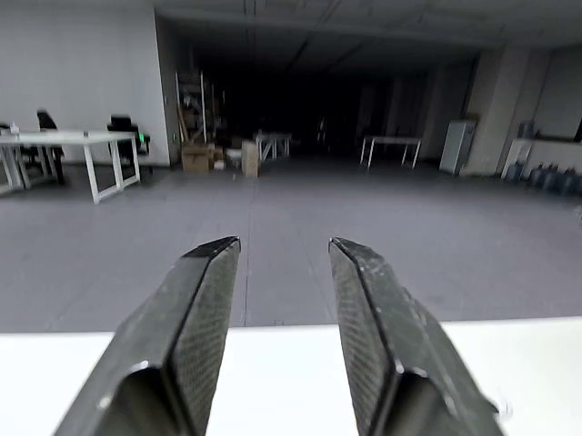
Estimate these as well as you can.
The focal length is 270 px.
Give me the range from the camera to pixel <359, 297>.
67 mm.
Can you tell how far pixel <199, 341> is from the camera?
62 mm.
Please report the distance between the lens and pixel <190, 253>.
77 mm.
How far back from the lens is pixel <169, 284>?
66 mm.
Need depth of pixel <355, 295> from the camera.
69 mm.
